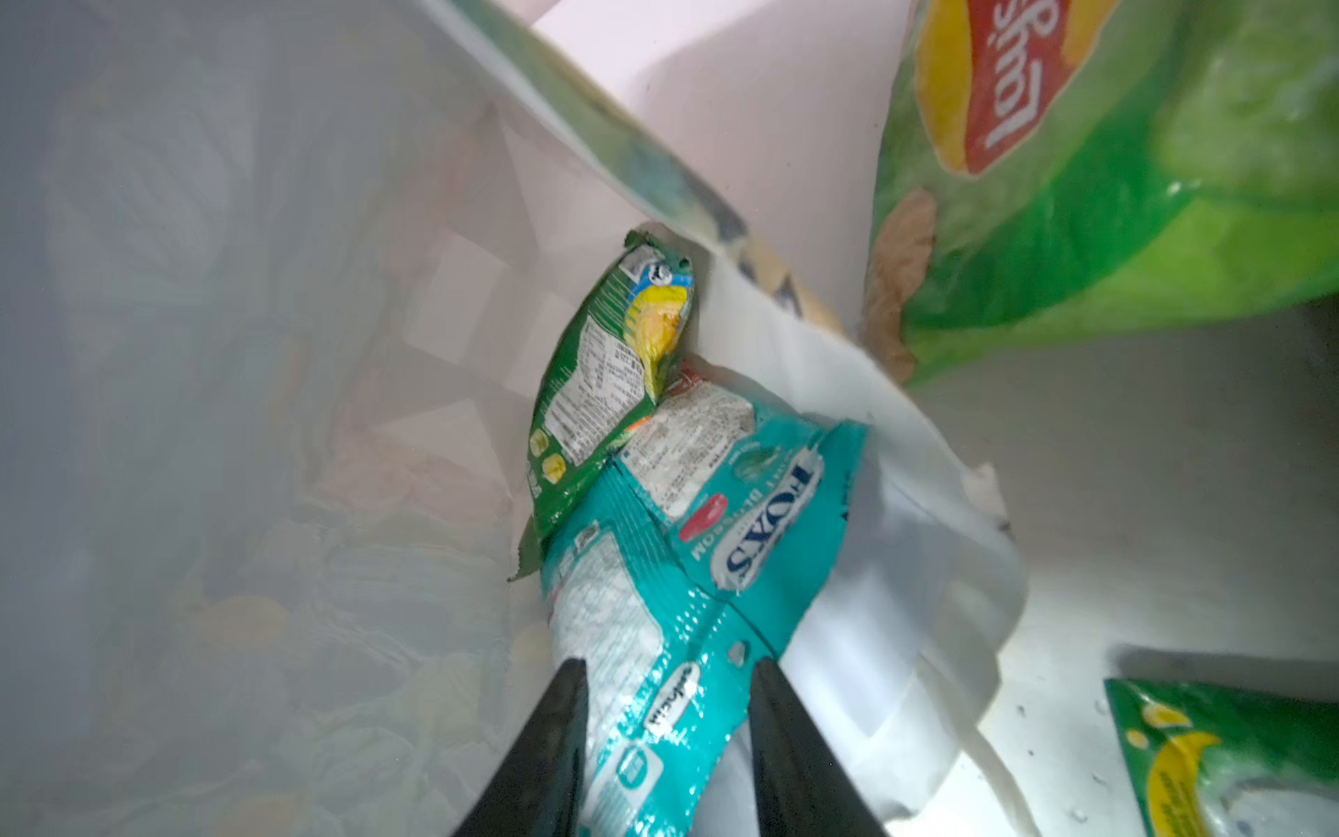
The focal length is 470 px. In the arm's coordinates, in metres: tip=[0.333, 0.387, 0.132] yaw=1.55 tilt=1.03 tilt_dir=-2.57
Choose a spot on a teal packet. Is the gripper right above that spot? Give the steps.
Teal packet: pixel (690, 559)
Going straight down, the gripper lands at: (870, 631)
Offset right in the image ≈ -0.019 m
Offset up in the image ≈ 0.023 m
Image right, in the arm's axes = (cos(yaw), sin(yaw)) = (cos(1.55), sin(1.55)) = (0.021, 1.000)
Image up, in the arm's axes = (-sin(yaw), cos(yaw)) = (-1.000, 0.021)
Move = offset right × image right + offset up × image up = -0.019 × (0.021, 1.000) + 0.023 × (-1.000, 0.021) = (-0.023, -0.019) m
New position = tip + move = (0.333, 0.387) + (-0.023, -0.019) = (0.310, 0.368) m
Distance to move = √((-0.023)² + (-0.019)²) = 0.030 m
Lined up (within 0.02 m)? 0.030 ≥ 0.02, so no
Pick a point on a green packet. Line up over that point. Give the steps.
Green packet: pixel (611, 370)
Going straight down, the gripper lands at: (870, 631)
Offset right in the image ≈ -0.062 m
Offset up in the image ≈ 0.093 m
Image right, in the arm's axes = (cos(yaw), sin(yaw)) = (cos(1.55), sin(1.55)) = (0.021, 1.000)
Image up, in the arm's axes = (-sin(yaw), cos(yaw)) = (-1.000, 0.021)
Move = offset right × image right + offset up × image up = -0.062 × (0.021, 1.000) + 0.093 × (-1.000, 0.021) = (-0.094, -0.060) m
New position = tip + move = (0.333, 0.387) + (-0.094, -0.060) = (0.239, 0.327) m
Distance to move = √((-0.094)² + (-0.060)²) = 0.112 m
Lined up before moving (within 0.02 m)? 0.112 ≥ 0.02, so no
